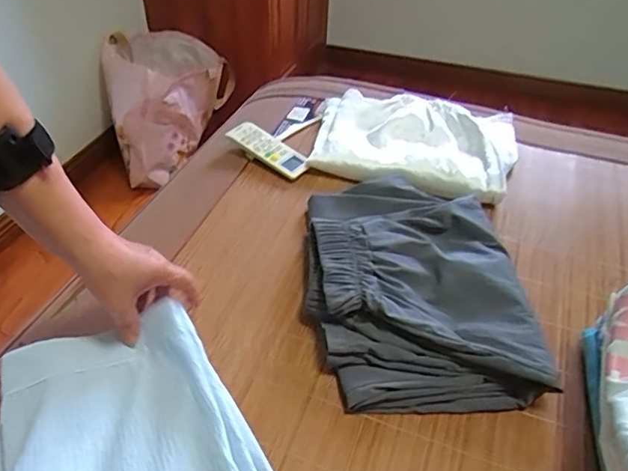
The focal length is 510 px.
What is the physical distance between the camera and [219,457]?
15.27 inches

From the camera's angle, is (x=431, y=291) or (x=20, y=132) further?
(x=431, y=291)

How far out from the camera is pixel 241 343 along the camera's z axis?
0.505m

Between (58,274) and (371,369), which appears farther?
(58,274)

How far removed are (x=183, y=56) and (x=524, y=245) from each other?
145.3cm

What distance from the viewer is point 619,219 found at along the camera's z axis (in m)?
0.691

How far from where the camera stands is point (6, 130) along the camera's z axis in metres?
0.351

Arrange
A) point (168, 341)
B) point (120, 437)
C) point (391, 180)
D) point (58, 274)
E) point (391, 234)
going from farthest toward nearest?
point (58, 274), point (391, 180), point (391, 234), point (168, 341), point (120, 437)

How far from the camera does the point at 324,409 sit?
45.1 cm

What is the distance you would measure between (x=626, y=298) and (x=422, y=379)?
0.186 metres

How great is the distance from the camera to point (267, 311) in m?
0.540

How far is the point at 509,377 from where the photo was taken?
463 mm

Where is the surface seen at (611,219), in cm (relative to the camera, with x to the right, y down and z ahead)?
(38.1, -1.6, 68.7)

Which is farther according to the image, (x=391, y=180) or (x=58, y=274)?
(x=58, y=274)

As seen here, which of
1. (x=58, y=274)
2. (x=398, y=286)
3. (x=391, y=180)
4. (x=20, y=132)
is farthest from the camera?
(x=58, y=274)

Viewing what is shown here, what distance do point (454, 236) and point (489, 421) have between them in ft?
0.722

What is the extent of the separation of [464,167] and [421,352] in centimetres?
31.1

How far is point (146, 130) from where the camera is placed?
1.520 m

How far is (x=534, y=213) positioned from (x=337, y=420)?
418mm

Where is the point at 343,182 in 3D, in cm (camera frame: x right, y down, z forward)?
(3.9, -6.9, 70.6)

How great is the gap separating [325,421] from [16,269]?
3.920ft

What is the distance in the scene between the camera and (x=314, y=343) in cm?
50.7

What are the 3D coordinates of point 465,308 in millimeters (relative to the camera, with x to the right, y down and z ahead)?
(153, 76, 520)
